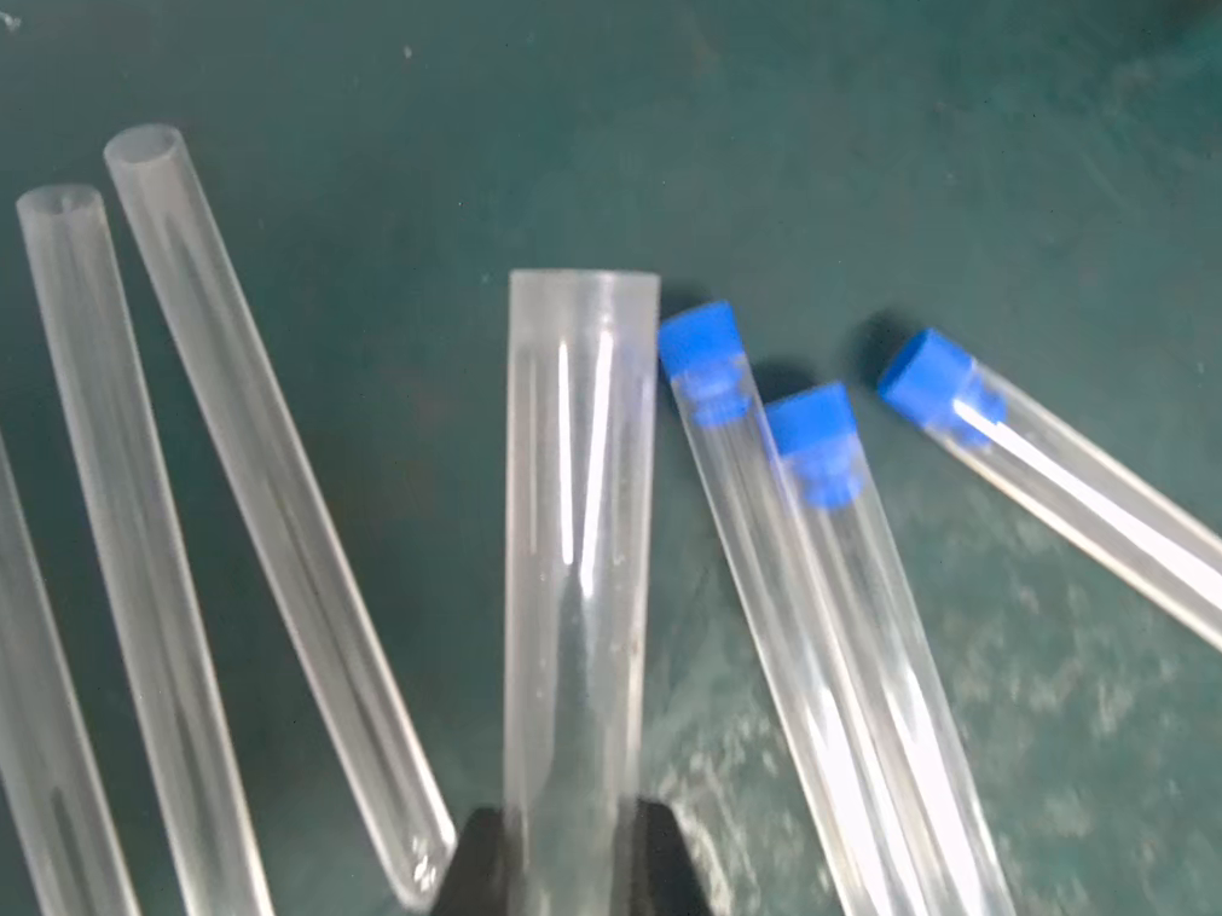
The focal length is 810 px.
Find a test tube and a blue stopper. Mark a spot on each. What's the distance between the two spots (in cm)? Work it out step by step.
Test tube: at (80, 876), depth ≈ 15.7 cm
Blue stopper: at (812, 423), depth ≈ 15.1 cm
Difference in the image plane ≈ 16.2 cm
Depth difference = 15.7 − 15.1 = 0.6 cm
Straight-line distance = √(difference in the image plane² + depth difference²) = √(16.2² + 0.6²) = 16.2 cm
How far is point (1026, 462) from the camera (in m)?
0.16
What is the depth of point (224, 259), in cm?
16.4
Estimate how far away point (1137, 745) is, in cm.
15.4
